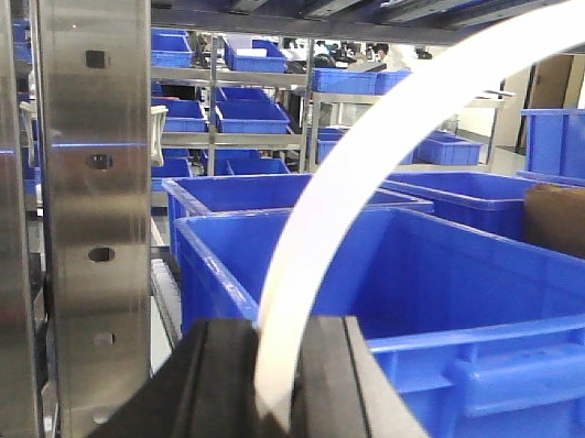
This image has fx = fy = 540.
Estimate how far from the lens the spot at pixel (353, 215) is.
9.3 centimeters.
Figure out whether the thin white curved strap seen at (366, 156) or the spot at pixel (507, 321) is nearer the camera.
The thin white curved strap seen at (366, 156).
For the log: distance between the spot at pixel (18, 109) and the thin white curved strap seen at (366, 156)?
19.3 centimeters.
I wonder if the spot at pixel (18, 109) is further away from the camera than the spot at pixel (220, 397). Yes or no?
Yes.
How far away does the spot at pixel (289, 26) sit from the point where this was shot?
104.9 centimeters.
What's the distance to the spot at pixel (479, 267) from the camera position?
60.3 centimeters.
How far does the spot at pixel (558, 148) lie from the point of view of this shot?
133.7 centimeters.
